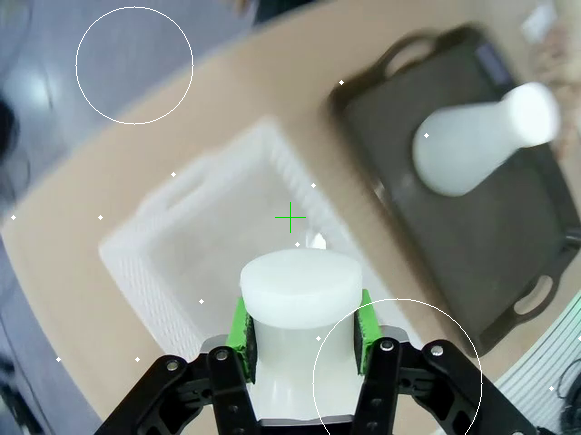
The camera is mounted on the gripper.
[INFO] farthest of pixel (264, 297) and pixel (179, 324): pixel (179, 324)
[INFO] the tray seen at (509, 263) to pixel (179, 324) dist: 17.1 in
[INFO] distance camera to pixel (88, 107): 48.7 in
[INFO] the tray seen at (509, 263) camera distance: 15.2 in
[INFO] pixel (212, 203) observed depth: 14.5 in
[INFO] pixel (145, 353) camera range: 14.2 in
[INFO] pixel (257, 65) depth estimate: 14.6 in
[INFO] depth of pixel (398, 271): 14.9 in
